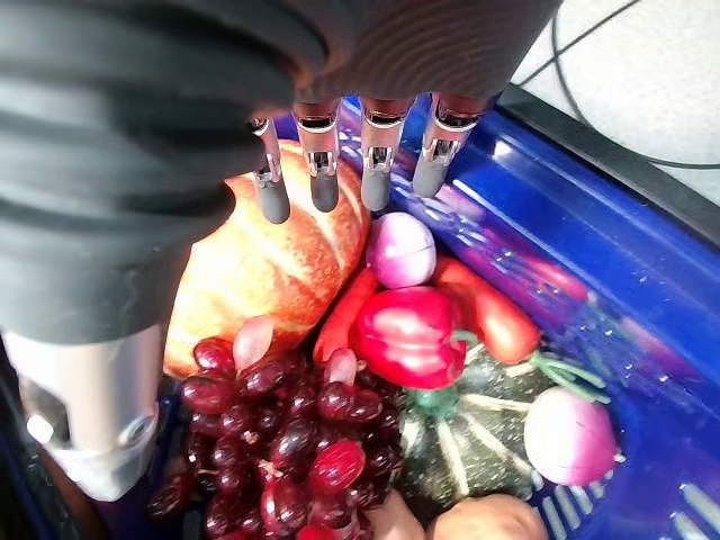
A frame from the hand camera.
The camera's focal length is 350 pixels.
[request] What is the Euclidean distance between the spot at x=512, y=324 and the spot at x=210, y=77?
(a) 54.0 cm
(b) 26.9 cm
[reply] (b)
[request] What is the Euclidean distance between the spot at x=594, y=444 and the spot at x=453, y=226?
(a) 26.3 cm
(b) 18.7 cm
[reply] (b)
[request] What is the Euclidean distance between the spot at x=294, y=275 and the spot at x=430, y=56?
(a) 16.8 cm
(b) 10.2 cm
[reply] (a)
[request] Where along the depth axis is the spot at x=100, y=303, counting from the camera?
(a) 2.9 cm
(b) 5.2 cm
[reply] (b)
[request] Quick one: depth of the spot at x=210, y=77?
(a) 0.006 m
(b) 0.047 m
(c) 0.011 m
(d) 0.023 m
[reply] (b)
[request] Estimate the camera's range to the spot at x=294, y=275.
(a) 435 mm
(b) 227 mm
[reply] (b)
